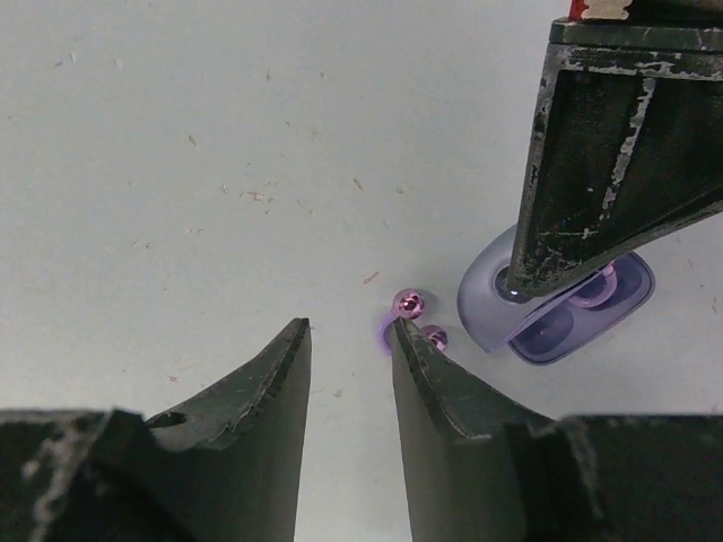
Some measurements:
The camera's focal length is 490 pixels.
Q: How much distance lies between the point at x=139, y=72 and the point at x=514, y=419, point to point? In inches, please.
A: 6.2
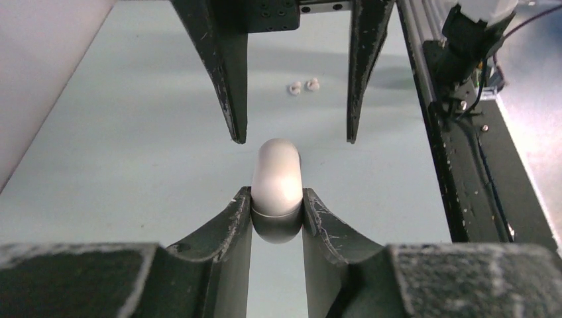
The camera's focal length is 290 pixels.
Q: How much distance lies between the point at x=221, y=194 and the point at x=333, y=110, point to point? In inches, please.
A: 9.9
